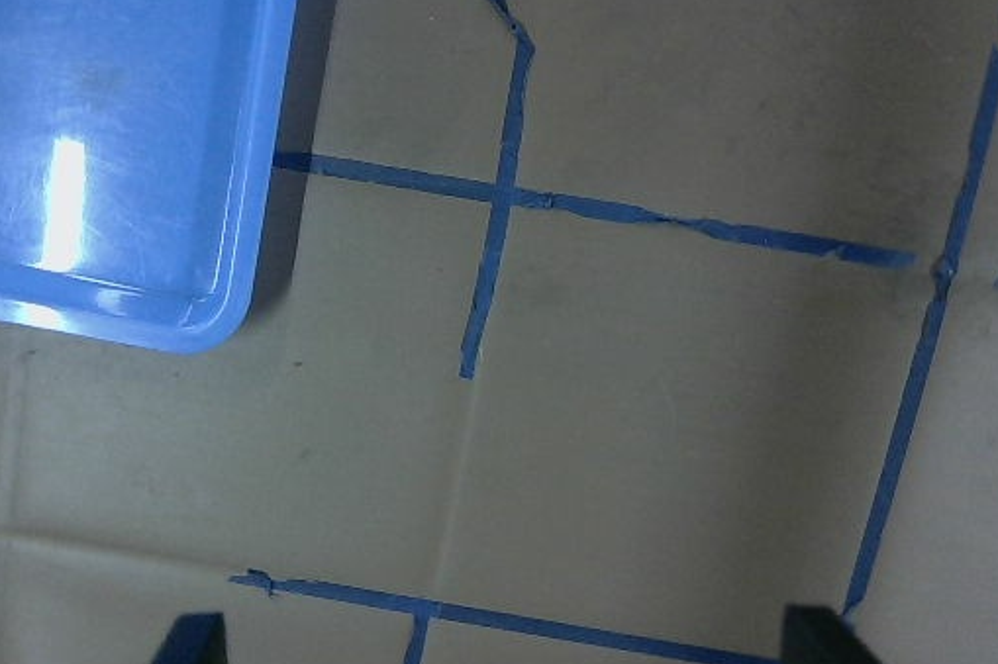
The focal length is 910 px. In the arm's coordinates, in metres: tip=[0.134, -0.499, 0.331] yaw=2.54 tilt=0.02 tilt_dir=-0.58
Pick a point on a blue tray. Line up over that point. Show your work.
Blue tray: pixel (46, 16)
Going straight down, the gripper lands at: (470, 339)
Error right in the picture ~ -0.217 m
Error up in the picture ~ 0.173 m
Picture right, in the arm's axes = (cos(yaw), sin(yaw)) = (cos(2.54), sin(2.54)) = (-0.824, 0.566)
Picture up, in the arm's axes = (-sin(yaw), cos(yaw)) = (-0.566, -0.824)
Move = error right * picture right + error up * picture up = -0.217 * (-0.824, 0.566) + 0.173 * (-0.566, -0.824) = (0.081, -0.265) m
Target = tip + move = (0.134, -0.499) + (0.081, -0.265) = (0.215, -0.764) m
Length of the move = sqrt(0.081**2 + (-0.265)**2) = 0.277 m
Lined up to begin with (within 0.02 m)? 0.277 >= 0.02, so no
